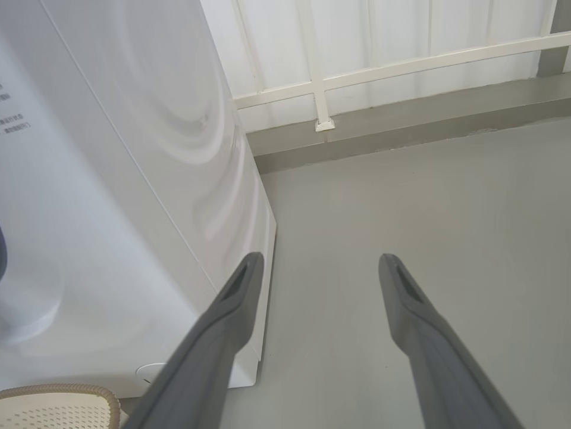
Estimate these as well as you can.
Weighing the surface at <82, 269> against the surface at <504, 336> for camera distance, the nearer is the surface at <82, 269>.
A string stretched from the surface at <504, 336> to the surface at <476, 112> would measure 0.832m.
The vector from the surface at <499, 156> to the surface at <82, 269> has a length of 1.056m.
Comparing how far the surface at <182, 363> and the surface at <476, 185> are from the camera, the nearer is the surface at <182, 363>.
Along the depth axis, the surface at <476, 112> lies beyond the surface at <539, 322> by 0.542m.
The distance from the camera to the surface at <499, 156> is 0.860m.
Taking depth into account, the surface at <182, 363> and the surface at <539, 322> are 0.598m apart.
